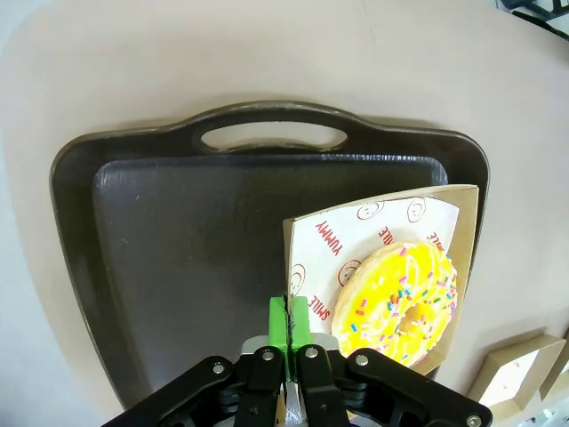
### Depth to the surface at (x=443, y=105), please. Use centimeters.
approximately 19.5 centimeters

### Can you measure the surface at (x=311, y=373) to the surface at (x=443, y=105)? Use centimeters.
approximately 19.2 centimeters

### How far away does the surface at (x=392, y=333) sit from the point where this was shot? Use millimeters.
approximately 176 millimeters

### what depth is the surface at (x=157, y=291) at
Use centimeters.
approximately 22.0 centimeters

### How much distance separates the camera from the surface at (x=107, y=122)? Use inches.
approximately 7.2 inches

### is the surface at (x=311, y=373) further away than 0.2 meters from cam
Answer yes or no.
no

